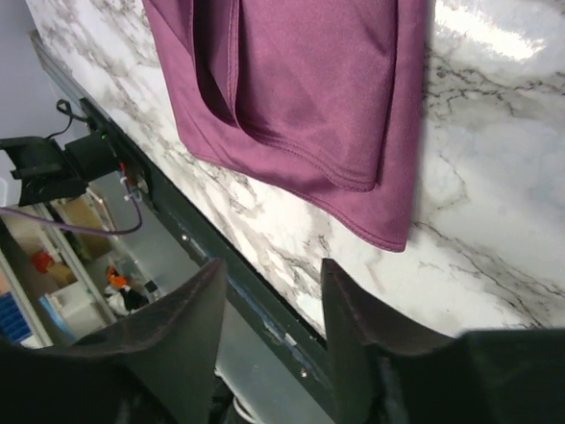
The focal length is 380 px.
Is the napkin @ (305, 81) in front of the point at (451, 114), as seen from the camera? nope
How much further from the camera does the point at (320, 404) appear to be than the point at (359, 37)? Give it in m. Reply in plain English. Around 0.278 m, I think.
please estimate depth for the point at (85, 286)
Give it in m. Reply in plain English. Its depth is about 2.190 m.
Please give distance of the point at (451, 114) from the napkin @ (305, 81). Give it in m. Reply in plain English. It comes to 0.081 m.
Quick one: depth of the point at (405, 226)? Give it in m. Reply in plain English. Around 0.196 m.
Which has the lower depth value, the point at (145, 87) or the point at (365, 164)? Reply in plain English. Going with the point at (365, 164).
